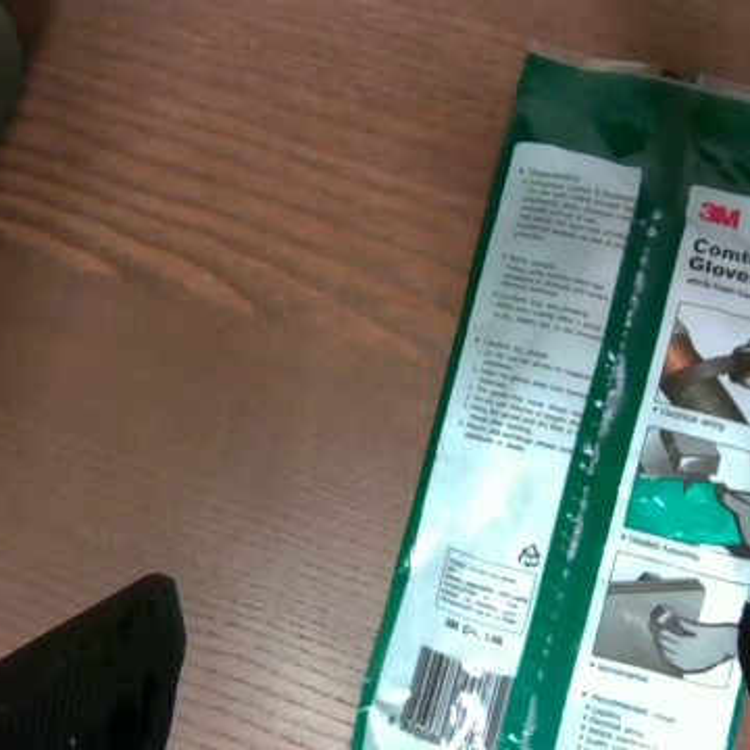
**Question:** How much more forward travel do the fingers need to be level with the white barcode label?
**Answer:** approx. 3.7 inches

**Question:** In the gripper's own coordinates, how far up or down is the white barcode label from its approach axis?
**Answer:** down 5.8 inches

